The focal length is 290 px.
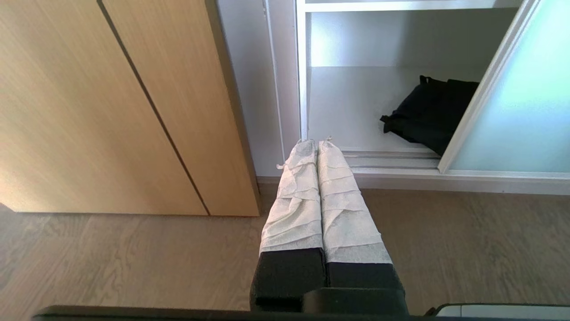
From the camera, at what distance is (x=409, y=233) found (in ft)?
2.718

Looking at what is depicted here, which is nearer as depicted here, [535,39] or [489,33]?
[535,39]

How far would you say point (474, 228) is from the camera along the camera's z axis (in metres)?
0.826

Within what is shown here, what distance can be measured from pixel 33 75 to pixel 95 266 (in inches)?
21.90

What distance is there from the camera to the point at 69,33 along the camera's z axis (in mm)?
450

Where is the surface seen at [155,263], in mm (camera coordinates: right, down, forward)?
(-370, 282, 815)

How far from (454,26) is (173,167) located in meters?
1.123

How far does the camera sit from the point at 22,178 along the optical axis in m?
0.797

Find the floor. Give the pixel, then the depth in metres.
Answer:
(134, 258), 0.829 metres

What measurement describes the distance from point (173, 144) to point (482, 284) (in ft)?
2.726

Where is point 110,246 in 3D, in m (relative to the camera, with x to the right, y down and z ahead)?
(-0.527, 0.250, 0.862)

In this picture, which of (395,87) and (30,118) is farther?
(395,87)

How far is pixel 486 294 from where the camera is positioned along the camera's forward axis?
71.3cm

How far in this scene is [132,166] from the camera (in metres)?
0.707

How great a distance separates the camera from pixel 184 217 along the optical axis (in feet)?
2.965

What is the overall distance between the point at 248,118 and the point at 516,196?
84.7cm

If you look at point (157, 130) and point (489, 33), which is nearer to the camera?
point (157, 130)

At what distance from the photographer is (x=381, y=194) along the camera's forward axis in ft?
3.012
